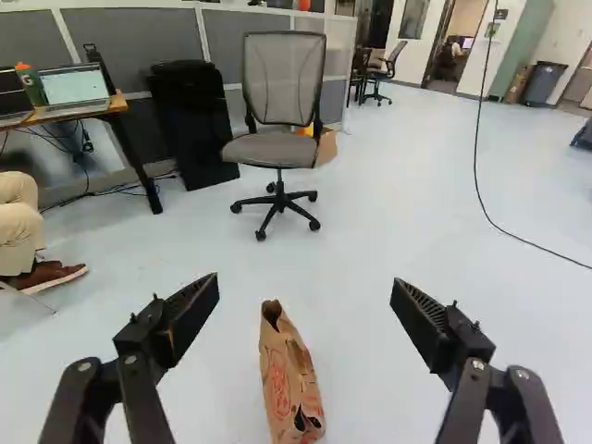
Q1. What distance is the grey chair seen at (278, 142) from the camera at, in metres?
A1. Approximately 1.081 metres.

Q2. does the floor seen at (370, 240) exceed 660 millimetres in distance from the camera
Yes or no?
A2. yes

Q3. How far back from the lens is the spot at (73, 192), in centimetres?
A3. 174.0 centimetres, roughly.

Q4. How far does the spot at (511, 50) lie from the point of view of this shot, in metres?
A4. About 4.868 metres.

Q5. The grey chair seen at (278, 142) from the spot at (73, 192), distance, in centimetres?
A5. Estimated: 186.7 centimetres.

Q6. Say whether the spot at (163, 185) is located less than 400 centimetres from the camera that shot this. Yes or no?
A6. yes

